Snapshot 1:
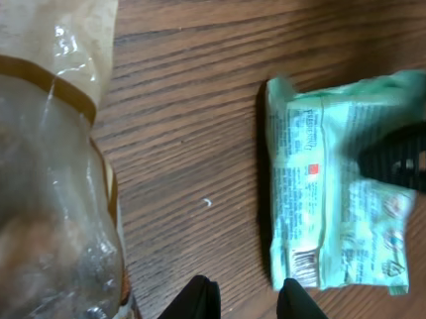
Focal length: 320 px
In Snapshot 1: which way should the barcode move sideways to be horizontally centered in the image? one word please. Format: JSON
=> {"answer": "left"}
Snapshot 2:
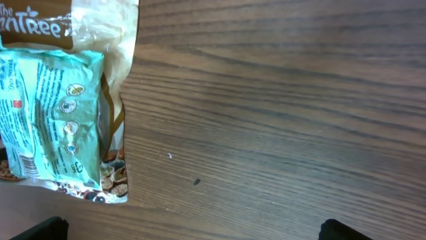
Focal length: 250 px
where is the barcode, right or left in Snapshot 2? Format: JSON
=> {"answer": "left"}
